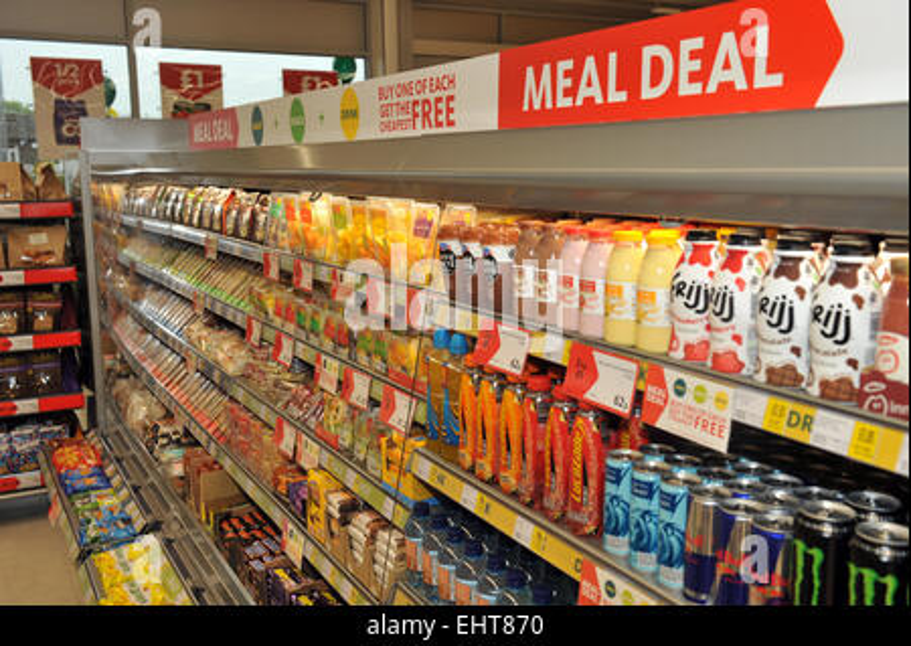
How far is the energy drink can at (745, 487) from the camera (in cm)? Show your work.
Opposite edges: (724, 483), (766, 485)
Real size: about 6.5 cm
Size in the image = sqrt((766 - 724)^2 + (485 - 483)^2) = 42 px
Focal length: about 820 px
Depth = focal length * real size / size in the image = 820 * 6.5 / 42 = 126.9 cm
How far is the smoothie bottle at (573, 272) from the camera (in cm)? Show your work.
Opposite edges: (577, 225), (564, 331)
Real size: about 20.8 cm
Size in the image = sqrt((577 - 564)^2 + (331 - 225)^2) = 107 px
Depth = focal length * real size / size in the image = 820 * 20.8 / 107 = 159.4 cm
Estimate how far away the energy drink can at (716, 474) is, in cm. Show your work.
Opposite edges: (697, 472), (735, 474)
Real size: about 6.3 cm
Size in the image = sqrt((735 - 697)^2 + (474 - 472)^2) = 38 px
Depth = focal length * real size / size in the image = 820 * 6.3 / 38 = 135.9 cm
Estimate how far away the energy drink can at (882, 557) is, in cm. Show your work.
Opposite edges: (878, 520), (878, 605)
Real size: about 10.7 cm
Size in the image = 605 - 520 = 85 px
Depth = focal length * real size / size in the image = 820 * 10.7 / 85 = 103.2 cm
